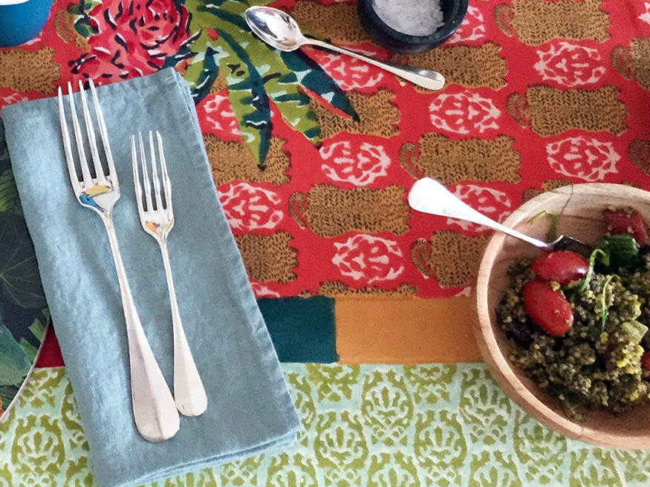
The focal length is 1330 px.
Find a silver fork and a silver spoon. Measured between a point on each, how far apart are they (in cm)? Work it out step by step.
Silver fork: at (100, 201), depth ≈ 75.1 cm
Silver spoon: at (295, 38), depth ≈ 81.0 cm
Offset across the image ≈ 14.5 cm
Depth offset = 81.0 − 75.1 = 5.9 cm
Total distance = √(offset across the image² + depth offset²) = √(14.5² + 5.9²) = 15.7 cm
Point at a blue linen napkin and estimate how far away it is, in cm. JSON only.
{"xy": [194, 275], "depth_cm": 74.6}
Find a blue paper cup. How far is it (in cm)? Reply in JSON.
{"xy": [0, 4], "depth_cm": 72.6}
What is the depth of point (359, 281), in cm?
76.9
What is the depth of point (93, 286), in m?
0.736
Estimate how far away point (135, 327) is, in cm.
72.3
